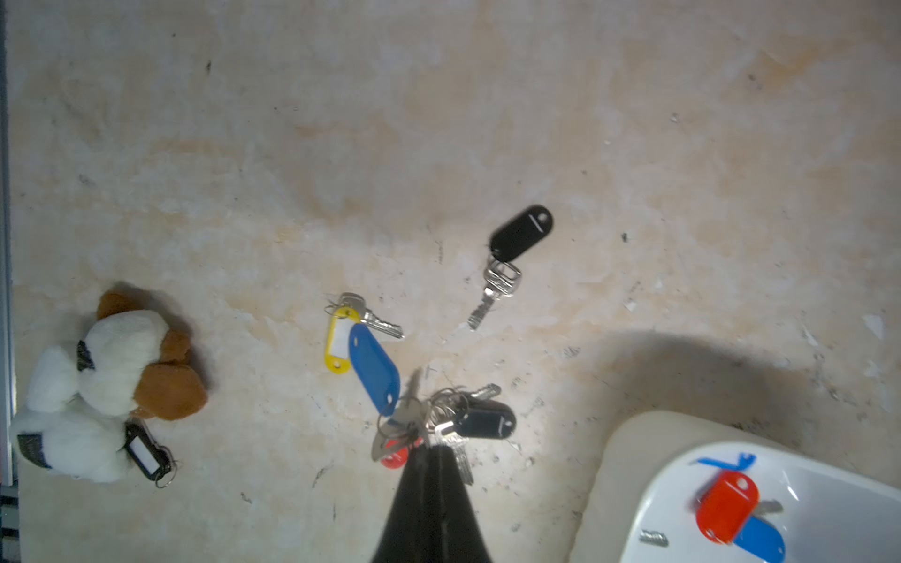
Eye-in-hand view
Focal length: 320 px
Prompt: How much is the width of the blue tag at pixel 373,366 (millimeters)?
Response: 28 millimetres.

Prompt: What depth would a depth sensor at the camera report for the black tag at pixel 530,225 (millimeters)?
Response: 222 millimetres.

Prompt: What depth would a depth sensor at the camera report for the blue tag at pixel 373,366 (millimeters)?
Response: 237 millimetres.

Prompt: Range to the yellow tag at pixel 345,317 (millimeters)?
Response: 236 millimetres.

Prompt: Give me the longest visible dimension of the blue tag at pixel 373,366. (Unit: millimeters)
Response: 63 millimetres.

